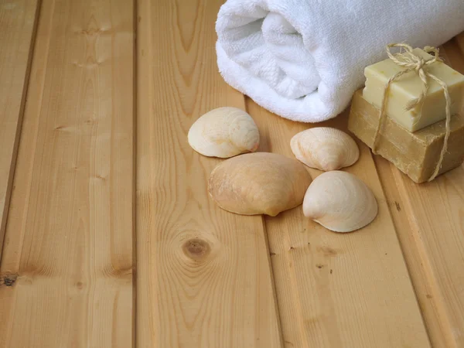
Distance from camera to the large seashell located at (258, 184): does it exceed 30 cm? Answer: Yes.
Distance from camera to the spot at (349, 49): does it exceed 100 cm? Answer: No.
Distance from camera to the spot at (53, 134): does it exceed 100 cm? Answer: No.
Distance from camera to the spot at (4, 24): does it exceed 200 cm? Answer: No.
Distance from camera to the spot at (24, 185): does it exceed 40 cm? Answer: Yes.
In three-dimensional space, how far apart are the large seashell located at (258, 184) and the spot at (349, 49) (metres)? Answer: Looks like 0.12 m.
